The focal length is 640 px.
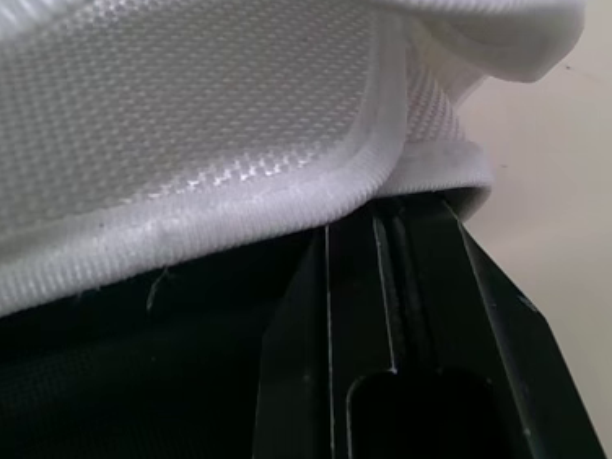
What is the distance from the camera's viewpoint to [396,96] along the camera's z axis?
3.19 inches

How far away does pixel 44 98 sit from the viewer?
0.253 feet

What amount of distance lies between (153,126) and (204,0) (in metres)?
0.02

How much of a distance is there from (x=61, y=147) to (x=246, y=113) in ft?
0.07

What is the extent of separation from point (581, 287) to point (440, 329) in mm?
70

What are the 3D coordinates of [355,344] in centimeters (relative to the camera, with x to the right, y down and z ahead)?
(0.5, 1.1, 6.3)

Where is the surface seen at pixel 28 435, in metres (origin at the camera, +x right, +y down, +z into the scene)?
(-0.037, 0.027, 0.087)

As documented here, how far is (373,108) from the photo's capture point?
0.261 ft

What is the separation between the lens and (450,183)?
0.277 ft

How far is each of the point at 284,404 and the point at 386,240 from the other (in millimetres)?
24

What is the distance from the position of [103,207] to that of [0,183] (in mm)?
13

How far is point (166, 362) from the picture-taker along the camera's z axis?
89 millimetres

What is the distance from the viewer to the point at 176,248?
7.3 cm

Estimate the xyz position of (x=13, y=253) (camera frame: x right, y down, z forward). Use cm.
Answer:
(-3.4, 0.3, 7.5)

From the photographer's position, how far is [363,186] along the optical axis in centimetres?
7.6

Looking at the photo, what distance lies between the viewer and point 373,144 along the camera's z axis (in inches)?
3.07

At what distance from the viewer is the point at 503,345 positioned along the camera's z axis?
6.1 centimetres
